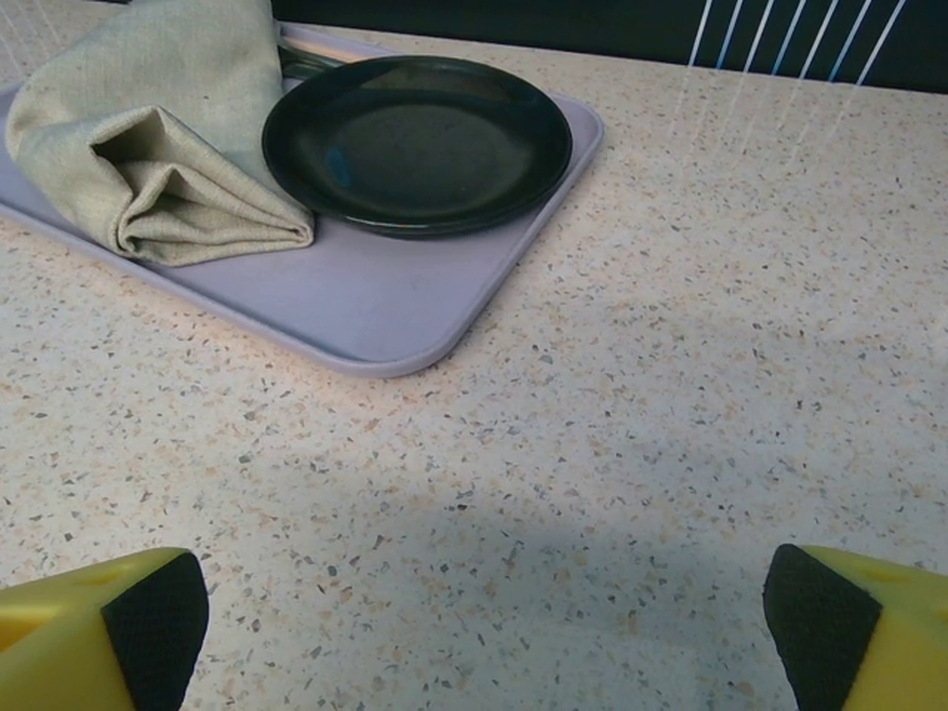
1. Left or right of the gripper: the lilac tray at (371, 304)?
left
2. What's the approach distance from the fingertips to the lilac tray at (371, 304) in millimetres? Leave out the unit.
153
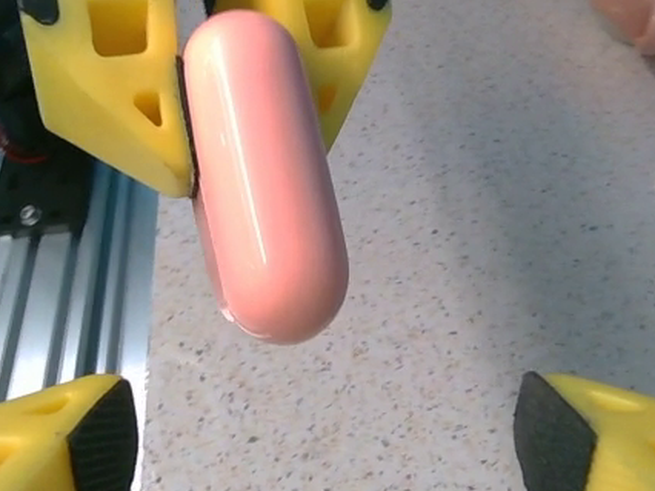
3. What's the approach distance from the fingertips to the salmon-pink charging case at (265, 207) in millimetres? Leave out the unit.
14
